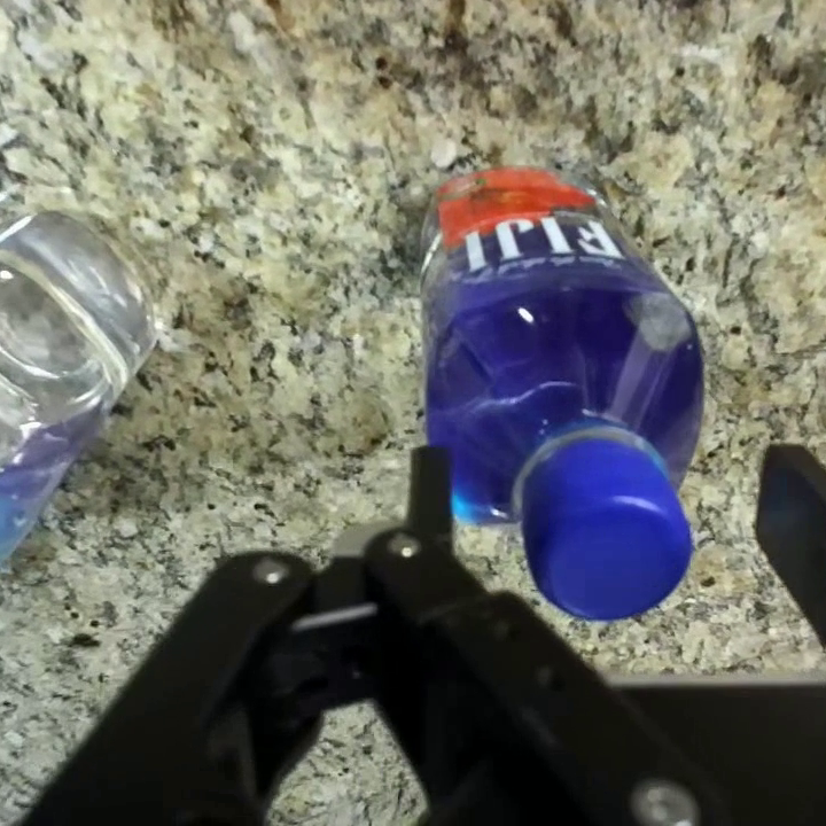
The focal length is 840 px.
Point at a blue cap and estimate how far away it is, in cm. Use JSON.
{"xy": [607, 531], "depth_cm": 14.7}
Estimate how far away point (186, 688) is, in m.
0.094
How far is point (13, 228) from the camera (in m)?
0.263
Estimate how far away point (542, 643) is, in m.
0.095
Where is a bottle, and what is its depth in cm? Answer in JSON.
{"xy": [561, 328], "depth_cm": 17.9}
